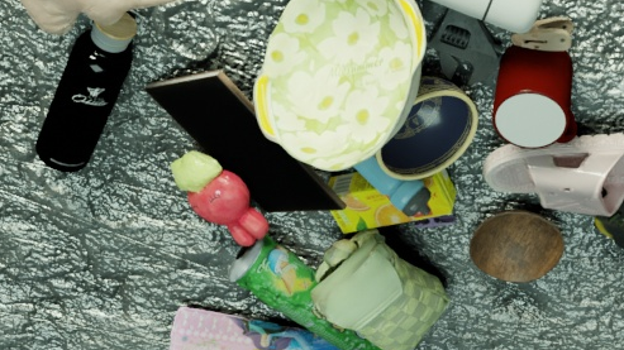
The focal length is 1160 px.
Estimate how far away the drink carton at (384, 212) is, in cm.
127.9
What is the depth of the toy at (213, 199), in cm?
131.5
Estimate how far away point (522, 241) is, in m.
1.296
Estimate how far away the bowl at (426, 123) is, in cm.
117.7
